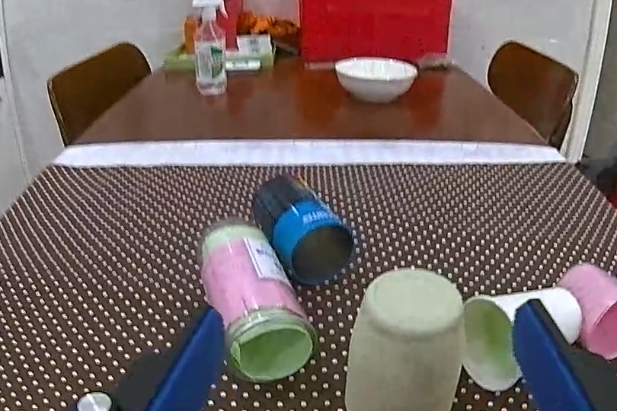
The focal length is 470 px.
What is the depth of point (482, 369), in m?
0.344
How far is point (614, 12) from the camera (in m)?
2.259
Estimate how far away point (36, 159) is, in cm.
143.4
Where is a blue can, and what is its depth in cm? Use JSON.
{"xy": [305, 230], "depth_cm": 40.5}
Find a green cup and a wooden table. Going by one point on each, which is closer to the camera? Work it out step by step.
Green cup: at (404, 356), depth ≈ 25.6 cm
Wooden table: at (286, 113), depth ≈ 84.8 cm
Comparison: 25.6 < 84.8
Closer: green cup
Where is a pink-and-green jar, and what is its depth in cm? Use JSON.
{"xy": [256, 314], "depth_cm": 30.6}
